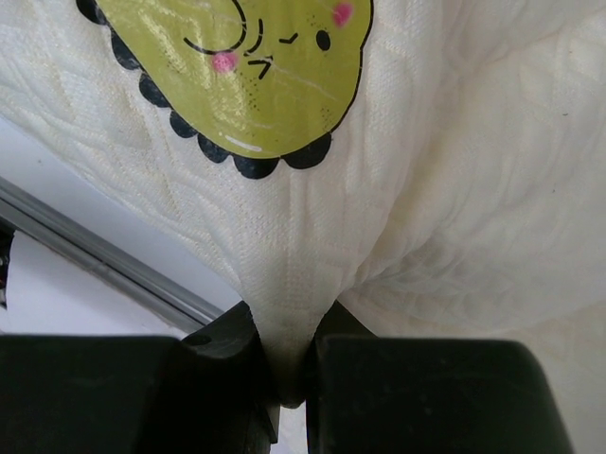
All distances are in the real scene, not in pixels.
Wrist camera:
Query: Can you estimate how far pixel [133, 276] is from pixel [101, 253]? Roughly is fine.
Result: Straight line: 5 cm.
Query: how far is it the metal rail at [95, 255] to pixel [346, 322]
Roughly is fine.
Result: Around 40 cm.
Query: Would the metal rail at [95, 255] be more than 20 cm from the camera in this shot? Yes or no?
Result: yes
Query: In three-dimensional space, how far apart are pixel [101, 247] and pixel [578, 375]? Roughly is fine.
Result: 44 cm or so.
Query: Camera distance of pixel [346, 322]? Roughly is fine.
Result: The depth is 9 cm.
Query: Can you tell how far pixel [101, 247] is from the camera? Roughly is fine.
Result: Maybe 40 cm.
